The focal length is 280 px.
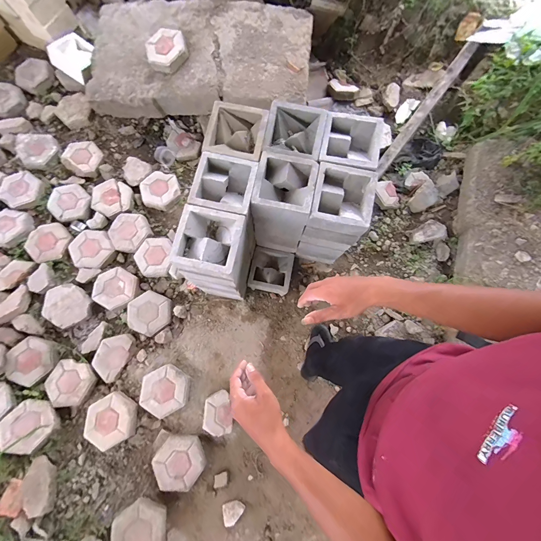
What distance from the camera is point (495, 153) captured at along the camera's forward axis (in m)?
1.254

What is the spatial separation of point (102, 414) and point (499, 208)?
1.939 m

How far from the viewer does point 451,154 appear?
5.063 feet

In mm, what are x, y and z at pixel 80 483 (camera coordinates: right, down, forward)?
(-794, 889, 1160)

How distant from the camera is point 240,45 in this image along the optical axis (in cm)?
139.9

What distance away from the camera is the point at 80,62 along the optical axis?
5.392 ft

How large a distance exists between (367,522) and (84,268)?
154.0cm

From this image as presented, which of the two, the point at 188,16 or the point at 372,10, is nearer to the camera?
the point at 188,16

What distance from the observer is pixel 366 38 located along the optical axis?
65.61 inches

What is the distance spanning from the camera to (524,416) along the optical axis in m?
0.201

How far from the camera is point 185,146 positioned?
159.4cm

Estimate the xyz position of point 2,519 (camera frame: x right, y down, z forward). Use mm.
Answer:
(-1034, 963, 1072)

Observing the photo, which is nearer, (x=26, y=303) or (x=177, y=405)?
(x=177, y=405)

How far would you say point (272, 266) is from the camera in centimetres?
144.1

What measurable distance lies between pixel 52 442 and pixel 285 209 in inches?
54.34

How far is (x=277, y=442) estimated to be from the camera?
41.9 cm

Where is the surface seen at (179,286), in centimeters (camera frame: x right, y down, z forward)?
(-46.9, 8.1, 143.1)

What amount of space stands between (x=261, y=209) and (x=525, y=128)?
49.25 inches

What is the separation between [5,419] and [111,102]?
63.18 inches

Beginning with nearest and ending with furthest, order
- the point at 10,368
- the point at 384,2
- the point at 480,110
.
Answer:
the point at 10,368 < the point at 480,110 < the point at 384,2

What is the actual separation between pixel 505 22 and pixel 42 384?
285.1 centimetres

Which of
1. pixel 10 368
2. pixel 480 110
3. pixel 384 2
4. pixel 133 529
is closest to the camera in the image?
pixel 133 529

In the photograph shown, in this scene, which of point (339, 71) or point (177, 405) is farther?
point (339, 71)
